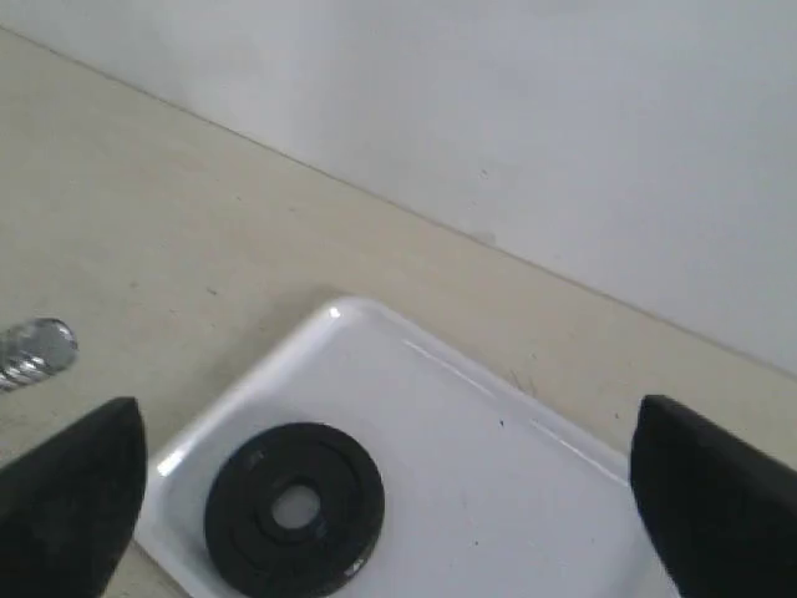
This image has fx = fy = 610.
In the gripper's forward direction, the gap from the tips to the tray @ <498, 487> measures 18.3 cm.
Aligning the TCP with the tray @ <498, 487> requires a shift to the right.
